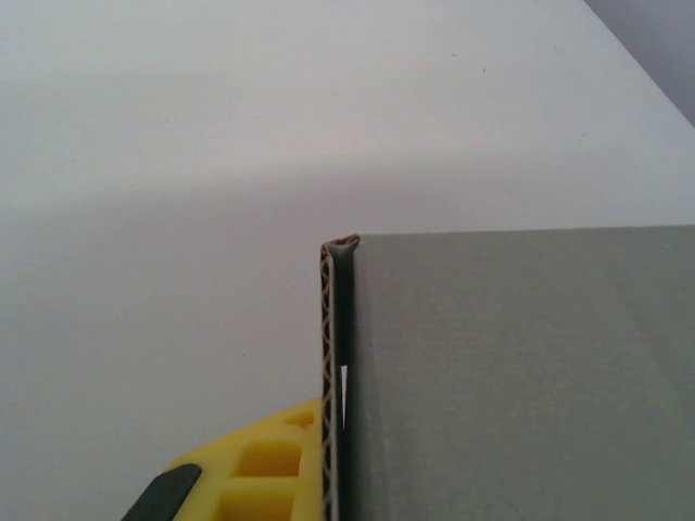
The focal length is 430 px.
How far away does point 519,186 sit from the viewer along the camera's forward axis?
0.940 feet

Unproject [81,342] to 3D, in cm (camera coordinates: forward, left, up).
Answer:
(14.2, 8.8, -2.8)

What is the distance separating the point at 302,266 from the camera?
0.625 feet

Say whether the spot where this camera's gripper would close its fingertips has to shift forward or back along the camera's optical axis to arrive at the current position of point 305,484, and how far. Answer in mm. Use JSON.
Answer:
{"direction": "back", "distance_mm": 34}

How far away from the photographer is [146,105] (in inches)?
7.74

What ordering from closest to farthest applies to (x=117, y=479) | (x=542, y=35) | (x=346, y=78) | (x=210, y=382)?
1. (x=117, y=479)
2. (x=210, y=382)
3. (x=346, y=78)
4. (x=542, y=35)

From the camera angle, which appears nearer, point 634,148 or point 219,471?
point 219,471

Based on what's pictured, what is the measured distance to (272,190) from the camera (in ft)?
0.666

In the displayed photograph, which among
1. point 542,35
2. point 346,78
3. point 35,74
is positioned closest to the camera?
point 35,74

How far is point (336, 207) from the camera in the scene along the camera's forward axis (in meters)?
0.213

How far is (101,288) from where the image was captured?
0.502 feet

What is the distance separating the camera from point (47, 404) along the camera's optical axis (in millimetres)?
131

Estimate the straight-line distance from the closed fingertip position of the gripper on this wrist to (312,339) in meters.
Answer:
0.084

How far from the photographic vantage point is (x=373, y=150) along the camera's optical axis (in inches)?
9.63

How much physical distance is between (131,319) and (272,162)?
0.100m

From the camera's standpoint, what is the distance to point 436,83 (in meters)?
0.304

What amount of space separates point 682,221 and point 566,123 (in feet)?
0.425

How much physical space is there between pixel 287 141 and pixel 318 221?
0.161ft

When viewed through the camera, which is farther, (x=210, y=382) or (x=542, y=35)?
(x=542, y=35)

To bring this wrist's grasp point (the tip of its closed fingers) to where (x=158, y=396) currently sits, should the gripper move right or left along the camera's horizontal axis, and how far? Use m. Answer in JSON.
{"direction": "left", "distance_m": 0.065}

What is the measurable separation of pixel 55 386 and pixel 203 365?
0.149 feet

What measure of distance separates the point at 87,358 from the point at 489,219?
0.217 m

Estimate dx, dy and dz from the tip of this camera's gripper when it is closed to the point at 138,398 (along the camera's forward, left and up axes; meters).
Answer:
(0.048, 0.071, -0.012)

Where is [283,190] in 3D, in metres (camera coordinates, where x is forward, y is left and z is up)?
(0.206, 0.029, 0.034)

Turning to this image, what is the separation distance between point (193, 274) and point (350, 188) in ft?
0.308

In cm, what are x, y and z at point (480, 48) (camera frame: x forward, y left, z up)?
(35.6, -11.5, 17.9)

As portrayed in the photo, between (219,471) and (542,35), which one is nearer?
(219,471)
